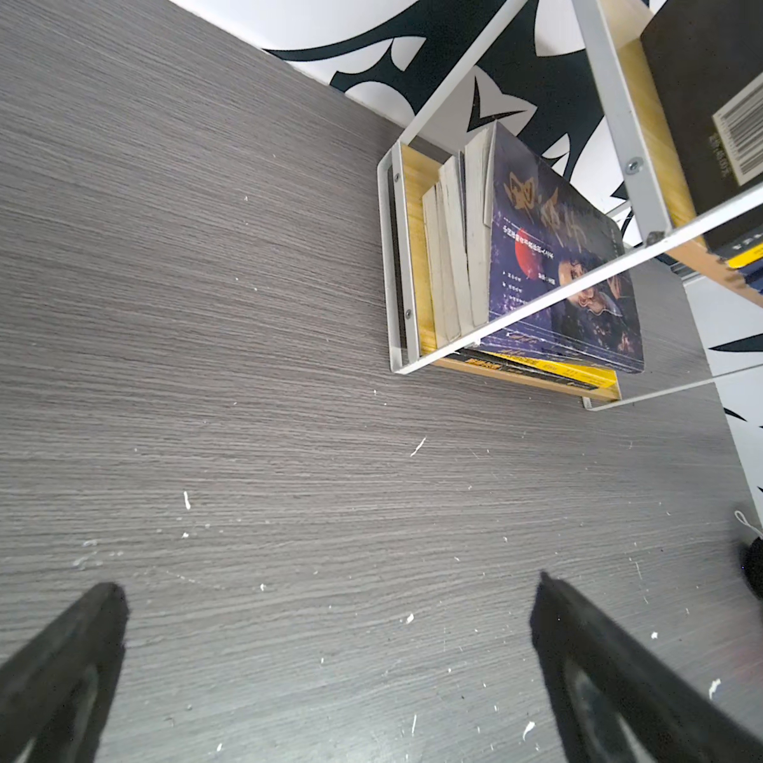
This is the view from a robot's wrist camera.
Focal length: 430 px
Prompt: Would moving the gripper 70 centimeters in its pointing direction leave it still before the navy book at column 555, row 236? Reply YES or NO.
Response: NO

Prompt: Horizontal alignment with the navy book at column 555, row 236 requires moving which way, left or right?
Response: right

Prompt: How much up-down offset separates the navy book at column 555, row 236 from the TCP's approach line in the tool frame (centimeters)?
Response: 1.9 centimeters up

